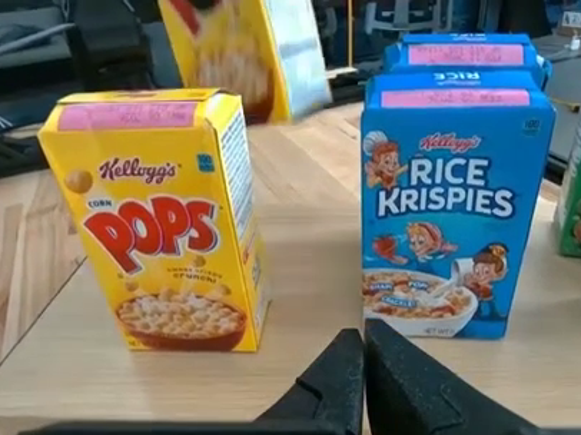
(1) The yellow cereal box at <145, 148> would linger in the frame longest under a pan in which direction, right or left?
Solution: left
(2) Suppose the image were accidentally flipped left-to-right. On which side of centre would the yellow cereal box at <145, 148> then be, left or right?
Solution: right
